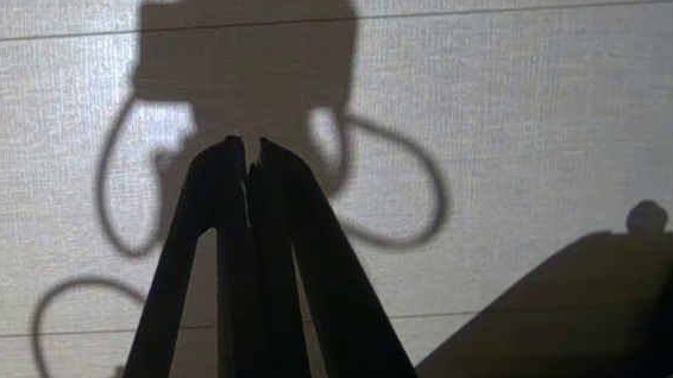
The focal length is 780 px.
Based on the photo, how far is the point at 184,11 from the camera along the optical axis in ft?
1.52

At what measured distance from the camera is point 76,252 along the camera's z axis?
488mm

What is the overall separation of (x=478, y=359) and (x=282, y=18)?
265mm

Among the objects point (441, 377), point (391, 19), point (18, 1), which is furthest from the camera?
point (441, 377)

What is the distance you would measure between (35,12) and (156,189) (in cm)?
13.3

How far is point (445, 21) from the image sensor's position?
1.625 feet

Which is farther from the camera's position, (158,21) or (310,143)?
(310,143)

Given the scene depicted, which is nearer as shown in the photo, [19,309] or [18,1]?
[18,1]

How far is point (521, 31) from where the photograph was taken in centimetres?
50.5

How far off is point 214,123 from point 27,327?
0.616 feet

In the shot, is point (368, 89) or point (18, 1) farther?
point (368, 89)

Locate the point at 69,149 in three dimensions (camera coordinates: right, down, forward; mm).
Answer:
(-168, -26, 472)

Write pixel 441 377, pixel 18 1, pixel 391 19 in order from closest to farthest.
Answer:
pixel 18 1, pixel 391 19, pixel 441 377

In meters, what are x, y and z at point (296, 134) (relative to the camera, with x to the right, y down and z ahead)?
(-0.026, -0.034, 0.496)

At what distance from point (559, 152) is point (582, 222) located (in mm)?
50

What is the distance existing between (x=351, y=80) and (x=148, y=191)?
0.14 meters

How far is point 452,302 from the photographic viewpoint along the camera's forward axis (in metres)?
0.54

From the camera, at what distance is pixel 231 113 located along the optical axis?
0.48 meters

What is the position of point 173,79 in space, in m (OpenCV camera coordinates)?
(-0.101, -0.069, 0.473)

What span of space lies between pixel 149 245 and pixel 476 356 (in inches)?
9.21

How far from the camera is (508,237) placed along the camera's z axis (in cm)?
53.7

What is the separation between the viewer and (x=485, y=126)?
1.692 feet

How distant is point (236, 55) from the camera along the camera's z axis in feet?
1.56
